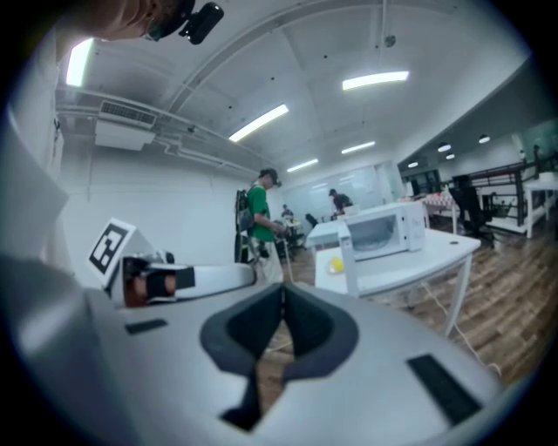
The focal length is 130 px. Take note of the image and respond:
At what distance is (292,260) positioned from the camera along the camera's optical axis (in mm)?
3138

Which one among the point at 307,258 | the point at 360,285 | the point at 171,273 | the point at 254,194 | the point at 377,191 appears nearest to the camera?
the point at 171,273

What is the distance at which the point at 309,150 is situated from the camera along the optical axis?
512.5 cm

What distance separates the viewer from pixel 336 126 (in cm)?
388.3

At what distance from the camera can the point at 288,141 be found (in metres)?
4.372

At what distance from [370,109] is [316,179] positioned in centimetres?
336.4

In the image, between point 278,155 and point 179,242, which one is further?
point 278,155

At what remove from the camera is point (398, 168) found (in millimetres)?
4067

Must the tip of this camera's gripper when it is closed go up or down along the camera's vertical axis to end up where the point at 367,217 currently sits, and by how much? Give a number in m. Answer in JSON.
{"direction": "up", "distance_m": 0.061}

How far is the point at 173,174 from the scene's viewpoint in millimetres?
2266

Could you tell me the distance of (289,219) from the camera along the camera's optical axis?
171.67 inches

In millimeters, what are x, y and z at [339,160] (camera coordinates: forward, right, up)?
(5117, 2421, 2503)

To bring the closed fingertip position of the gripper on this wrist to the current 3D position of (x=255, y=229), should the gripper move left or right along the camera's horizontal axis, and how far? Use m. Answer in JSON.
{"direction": "left", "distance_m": 0.294}

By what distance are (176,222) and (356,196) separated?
19.411 feet

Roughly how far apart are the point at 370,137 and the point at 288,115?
3.646 metres

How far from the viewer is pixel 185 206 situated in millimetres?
2411

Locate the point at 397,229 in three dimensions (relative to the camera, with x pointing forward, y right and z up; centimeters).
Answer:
(57.1, 60.8, -5.7)

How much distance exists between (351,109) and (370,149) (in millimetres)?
2332

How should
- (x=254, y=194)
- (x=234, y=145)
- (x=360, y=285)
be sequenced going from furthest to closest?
(x=234, y=145)
(x=254, y=194)
(x=360, y=285)

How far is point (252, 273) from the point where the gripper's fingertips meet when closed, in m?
0.036

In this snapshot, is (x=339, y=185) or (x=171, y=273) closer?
(x=171, y=273)

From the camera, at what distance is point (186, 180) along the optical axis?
2.509 m

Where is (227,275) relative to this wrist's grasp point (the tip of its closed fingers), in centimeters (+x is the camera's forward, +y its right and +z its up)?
(1.0, -4.6, -0.2)

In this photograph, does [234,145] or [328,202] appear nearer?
[234,145]

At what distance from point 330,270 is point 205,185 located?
3.351m

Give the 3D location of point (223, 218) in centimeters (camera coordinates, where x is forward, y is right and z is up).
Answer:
(324.3, -154.5, 2.0)

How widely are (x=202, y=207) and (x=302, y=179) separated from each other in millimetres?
4346
